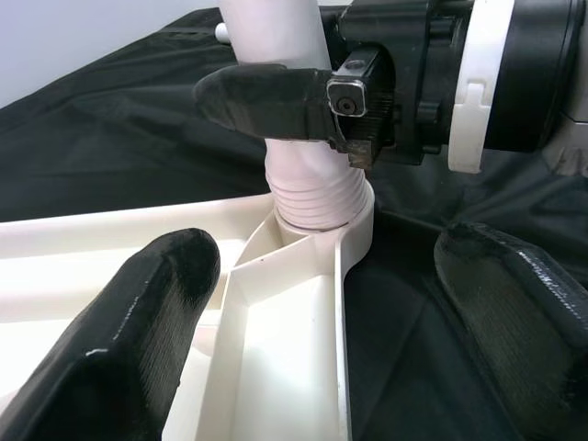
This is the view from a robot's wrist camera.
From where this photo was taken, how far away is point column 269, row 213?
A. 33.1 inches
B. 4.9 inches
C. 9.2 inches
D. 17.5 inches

C

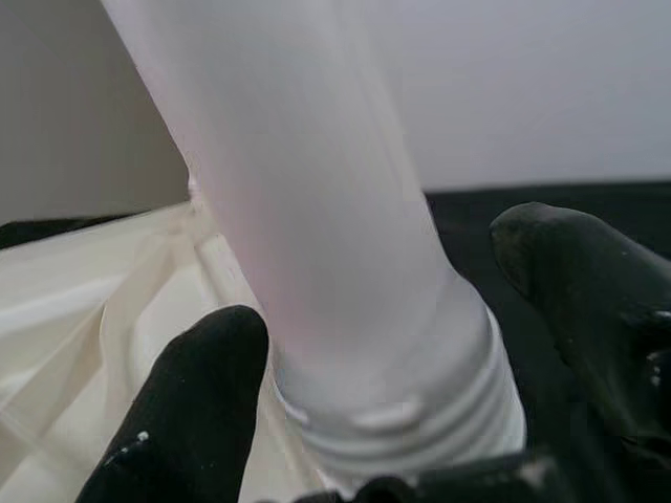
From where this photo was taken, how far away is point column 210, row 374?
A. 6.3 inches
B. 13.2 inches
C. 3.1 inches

C

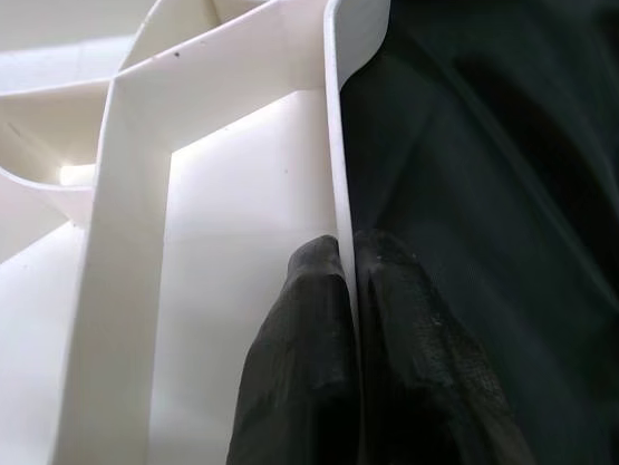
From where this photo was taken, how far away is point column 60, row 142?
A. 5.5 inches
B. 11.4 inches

A

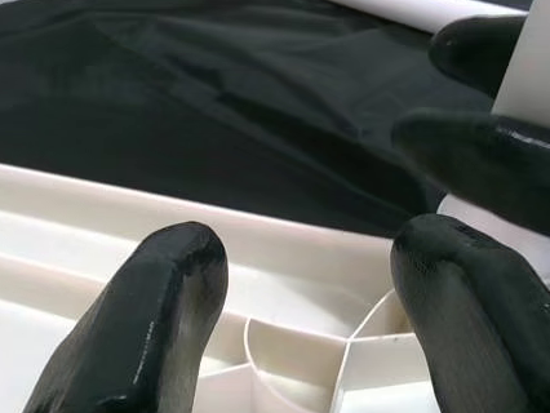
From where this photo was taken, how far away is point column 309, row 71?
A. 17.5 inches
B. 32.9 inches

A

